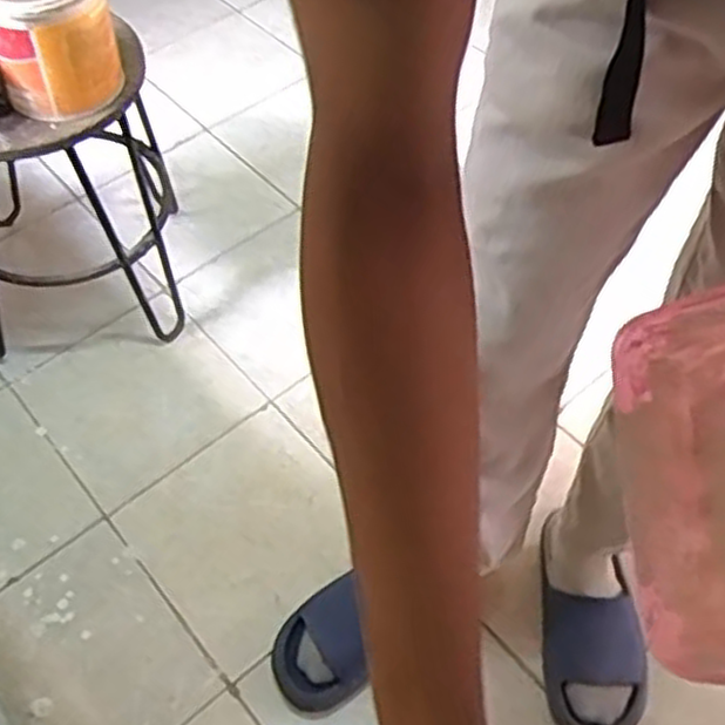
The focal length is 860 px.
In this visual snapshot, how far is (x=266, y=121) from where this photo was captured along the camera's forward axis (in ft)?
5.953

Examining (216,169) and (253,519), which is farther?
(216,169)

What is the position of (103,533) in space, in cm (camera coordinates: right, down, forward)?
(-36.9, 24.2, 121.1)

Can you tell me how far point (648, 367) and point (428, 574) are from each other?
0.192 meters

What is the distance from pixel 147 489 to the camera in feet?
4.110

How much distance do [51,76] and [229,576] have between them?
689mm

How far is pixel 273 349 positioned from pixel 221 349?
8.9 cm

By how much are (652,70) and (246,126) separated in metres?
1.324

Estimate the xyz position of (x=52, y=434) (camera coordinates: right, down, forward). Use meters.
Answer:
(-0.479, 0.111, 1.295)

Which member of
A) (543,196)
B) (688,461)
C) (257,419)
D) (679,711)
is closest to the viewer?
(688,461)

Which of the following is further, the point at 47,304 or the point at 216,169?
the point at 216,169

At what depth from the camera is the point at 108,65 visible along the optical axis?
1043 millimetres

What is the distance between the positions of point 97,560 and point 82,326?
0.470m

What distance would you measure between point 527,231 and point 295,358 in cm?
81.5

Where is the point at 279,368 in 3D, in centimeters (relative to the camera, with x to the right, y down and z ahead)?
(-13.7, 1.0, 140.0)

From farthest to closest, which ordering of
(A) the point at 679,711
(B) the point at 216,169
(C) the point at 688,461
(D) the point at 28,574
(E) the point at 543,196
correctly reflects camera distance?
(B) the point at 216,169, (D) the point at 28,574, (A) the point at 679,711, (E) the point at 543,196, (C) the point at 688,461

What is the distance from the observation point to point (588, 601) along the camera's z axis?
1.089m

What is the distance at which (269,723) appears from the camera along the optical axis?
106.4cm

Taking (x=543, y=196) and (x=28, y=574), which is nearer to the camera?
(x=543, y=196)

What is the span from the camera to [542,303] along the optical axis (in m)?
0.676

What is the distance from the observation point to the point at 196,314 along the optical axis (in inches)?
56.06

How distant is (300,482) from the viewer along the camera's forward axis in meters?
1.277

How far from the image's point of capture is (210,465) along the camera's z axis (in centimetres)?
128.1
